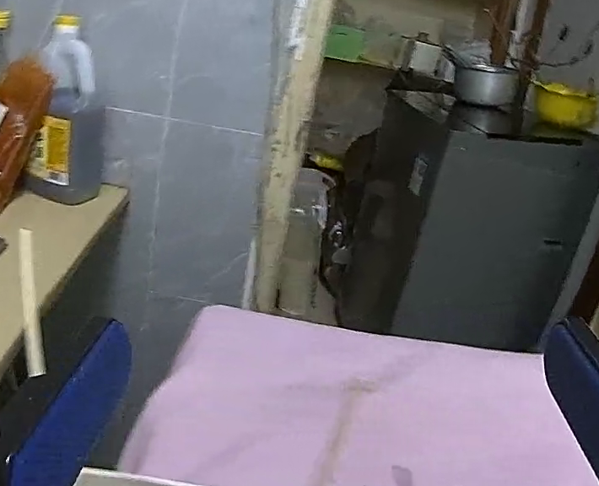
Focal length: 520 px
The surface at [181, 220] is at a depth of 79.3 cm.
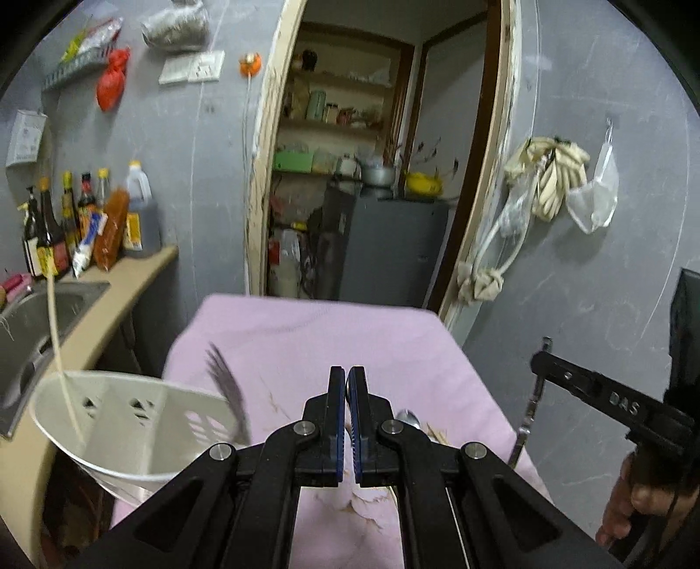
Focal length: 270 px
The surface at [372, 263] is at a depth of 121.0 cm.
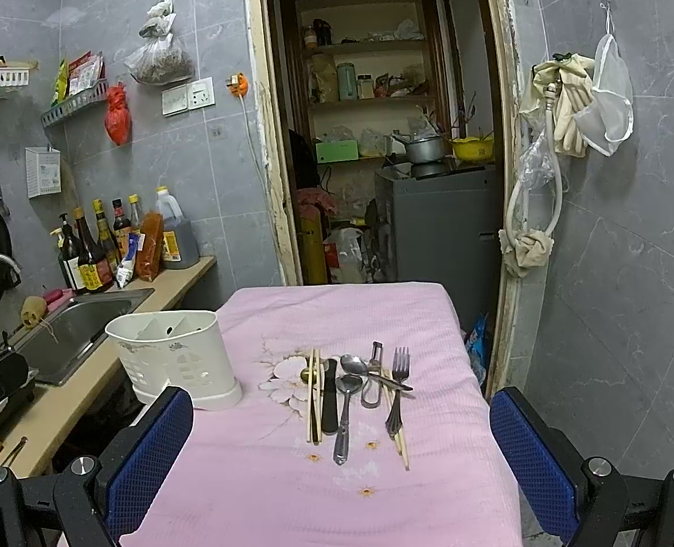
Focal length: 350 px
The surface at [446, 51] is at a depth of 175.5 cm.
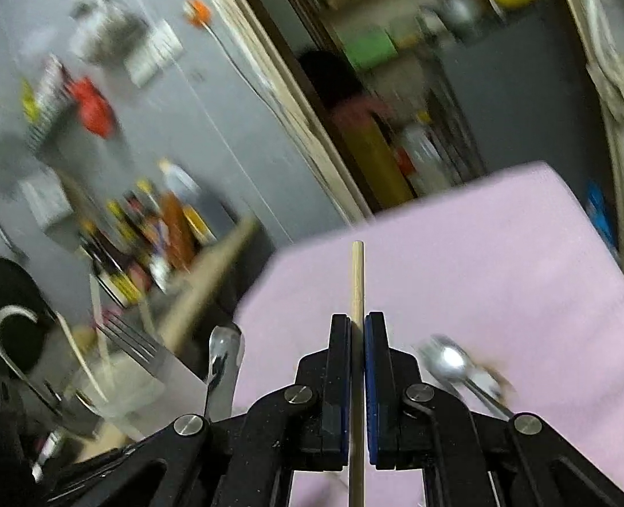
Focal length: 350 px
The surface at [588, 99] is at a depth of 62.0 cm.
